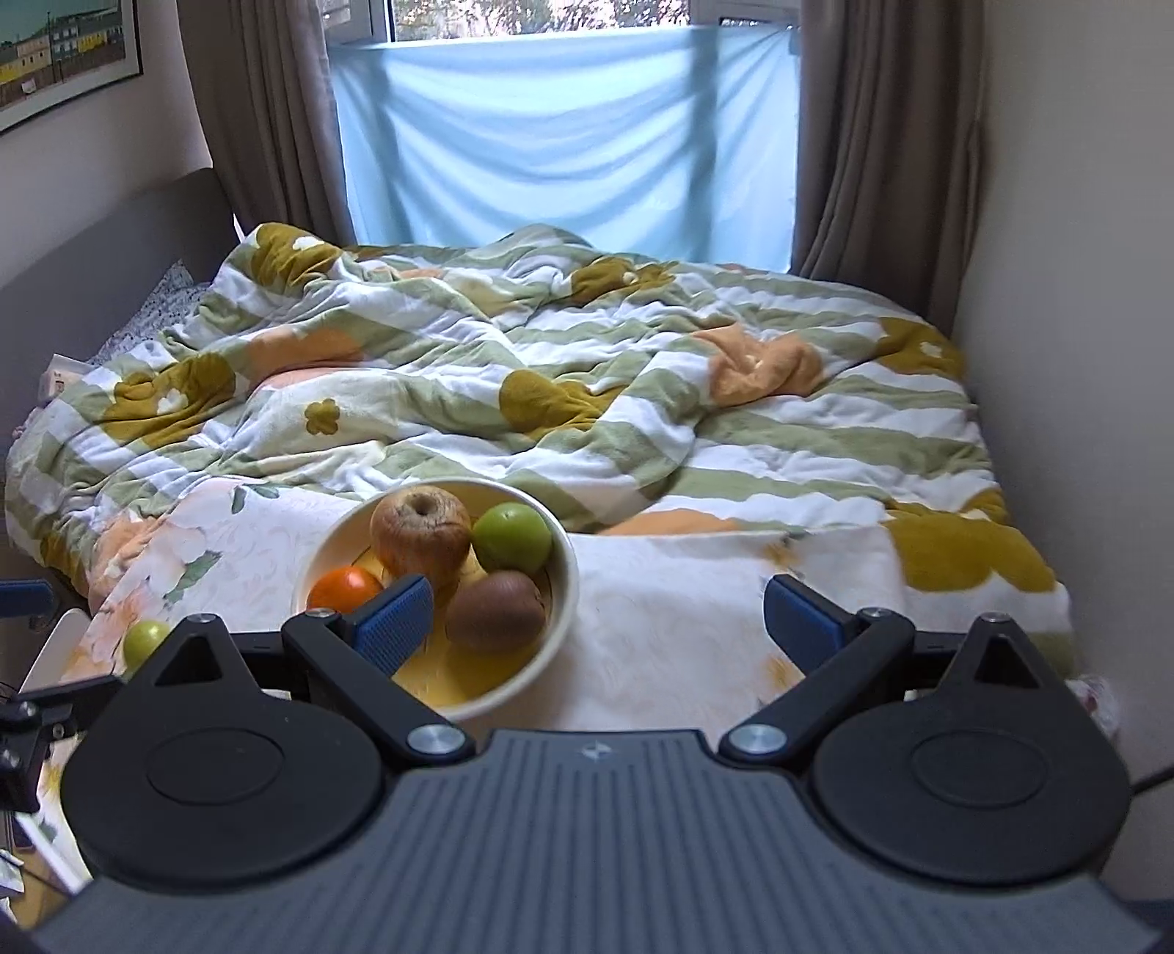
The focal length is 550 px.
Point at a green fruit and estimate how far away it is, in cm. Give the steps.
Location: (511, 538)
Edges: (471, 536), (552, 540)
Apparent size = √((552 − 471)² + (540 − 536)²) = 81 px
Real size ≈ 5.3 cm
Distance from the camera = focal length × real size / apparent size = 550 × 5.3 / 81 = 36.0 cm
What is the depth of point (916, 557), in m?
0.484
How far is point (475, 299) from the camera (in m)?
1.020
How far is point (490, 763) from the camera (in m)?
0.053
